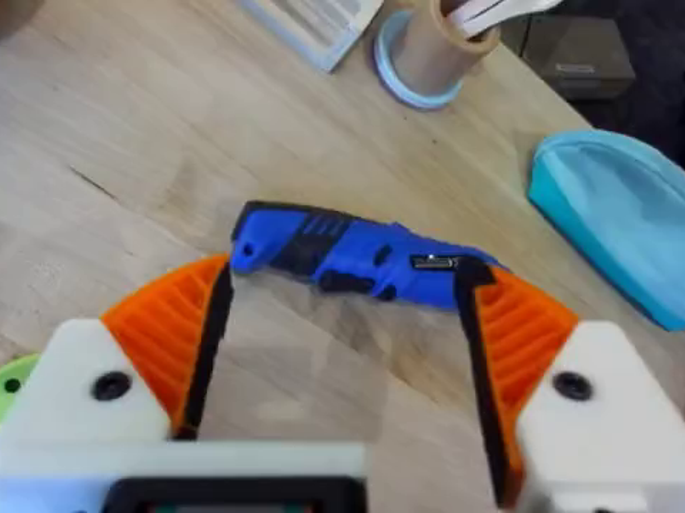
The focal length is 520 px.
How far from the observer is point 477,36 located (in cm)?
36.9

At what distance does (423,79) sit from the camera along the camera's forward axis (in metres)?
0.38

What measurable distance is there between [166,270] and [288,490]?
23.1 cm

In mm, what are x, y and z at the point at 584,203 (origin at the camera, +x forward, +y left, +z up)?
(422, -194, 43)

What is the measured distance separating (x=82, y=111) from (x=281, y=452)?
0.27 meters

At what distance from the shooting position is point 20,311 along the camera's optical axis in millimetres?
262

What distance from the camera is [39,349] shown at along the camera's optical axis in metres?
0.26

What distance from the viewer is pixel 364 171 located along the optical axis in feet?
1.23

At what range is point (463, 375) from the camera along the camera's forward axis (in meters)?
0.38

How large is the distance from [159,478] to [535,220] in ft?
1.34

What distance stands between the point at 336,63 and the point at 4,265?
0.24m

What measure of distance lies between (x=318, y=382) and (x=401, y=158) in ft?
0.58

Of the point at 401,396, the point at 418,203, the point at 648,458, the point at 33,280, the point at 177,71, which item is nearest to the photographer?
the point at 648,458

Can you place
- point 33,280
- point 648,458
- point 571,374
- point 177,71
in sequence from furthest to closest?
point 177,71
point 33,280
point 571,374
point 648,458

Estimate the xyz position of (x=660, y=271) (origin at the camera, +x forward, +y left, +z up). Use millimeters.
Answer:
(434, -261, -12)

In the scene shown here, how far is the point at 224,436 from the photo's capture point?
296 mm

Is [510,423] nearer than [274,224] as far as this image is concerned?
Yes

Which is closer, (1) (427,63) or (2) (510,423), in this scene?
(2) (510,423)

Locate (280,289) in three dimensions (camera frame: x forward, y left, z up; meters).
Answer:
(0.328, 0.039, -0.021)

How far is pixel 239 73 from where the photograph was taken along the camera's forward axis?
34.4cm

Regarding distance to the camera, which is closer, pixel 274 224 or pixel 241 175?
pixel 274 224

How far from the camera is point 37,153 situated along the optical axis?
28.0 centimetres

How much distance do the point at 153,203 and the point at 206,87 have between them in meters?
0.09
